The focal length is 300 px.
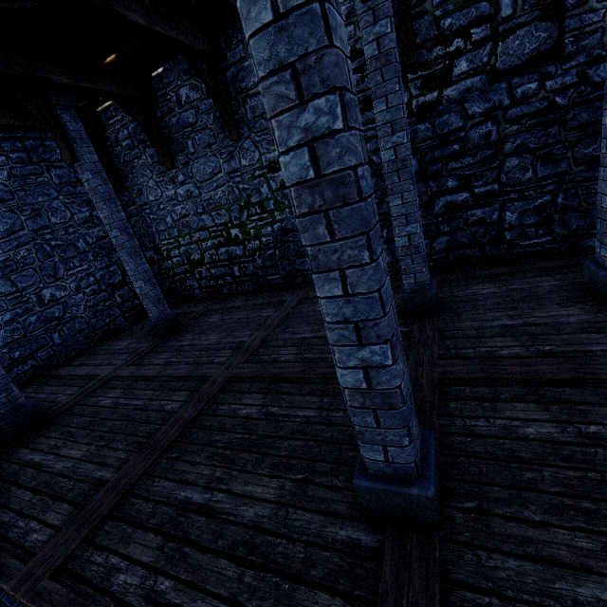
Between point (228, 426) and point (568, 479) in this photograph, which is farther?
point (228, 426)

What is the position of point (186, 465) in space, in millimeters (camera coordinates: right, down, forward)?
(-1272, 1756, 3295)

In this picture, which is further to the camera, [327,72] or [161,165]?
[161,165]

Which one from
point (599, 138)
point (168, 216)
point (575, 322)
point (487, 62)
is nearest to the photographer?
point (575, 322)

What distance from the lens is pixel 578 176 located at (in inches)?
199

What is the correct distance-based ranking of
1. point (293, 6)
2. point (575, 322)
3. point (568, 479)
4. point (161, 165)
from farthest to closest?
point (161, 165)
point (575, 322)
point (568, 479)
point (293, 6)

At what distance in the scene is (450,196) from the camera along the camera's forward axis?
5.90 metres

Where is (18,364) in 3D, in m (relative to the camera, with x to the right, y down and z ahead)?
(-6.68, 1.43, 7.11)

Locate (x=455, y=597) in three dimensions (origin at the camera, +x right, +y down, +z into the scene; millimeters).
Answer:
(873, 1689, 1740)

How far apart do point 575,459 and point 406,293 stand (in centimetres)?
297

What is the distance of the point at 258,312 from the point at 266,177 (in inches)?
134

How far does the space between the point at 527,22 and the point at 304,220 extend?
21.2ft

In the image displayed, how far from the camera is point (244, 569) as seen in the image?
7.17 ft

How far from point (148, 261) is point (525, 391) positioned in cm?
1059

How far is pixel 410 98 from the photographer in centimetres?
589

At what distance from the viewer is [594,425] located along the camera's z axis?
2.44m

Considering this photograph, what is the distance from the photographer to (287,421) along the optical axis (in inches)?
137

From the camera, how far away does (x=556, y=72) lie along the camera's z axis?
16.0 feet

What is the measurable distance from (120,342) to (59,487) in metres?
5.01

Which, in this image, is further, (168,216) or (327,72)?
(168,216)

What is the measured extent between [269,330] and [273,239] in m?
3.27

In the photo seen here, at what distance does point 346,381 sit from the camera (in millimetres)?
1874

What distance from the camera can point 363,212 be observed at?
1.45 metres
